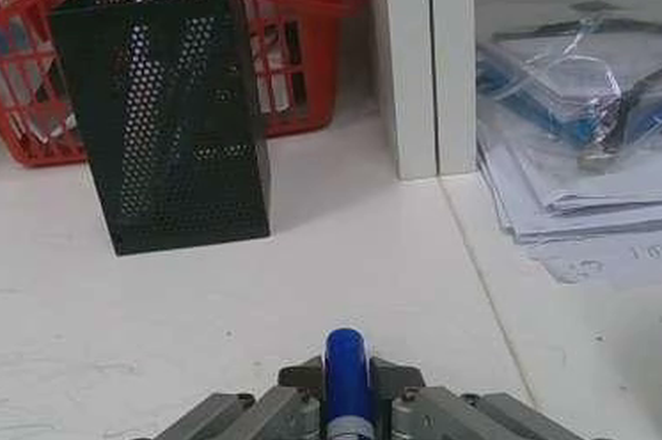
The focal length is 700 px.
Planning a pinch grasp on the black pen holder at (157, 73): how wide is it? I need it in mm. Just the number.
75

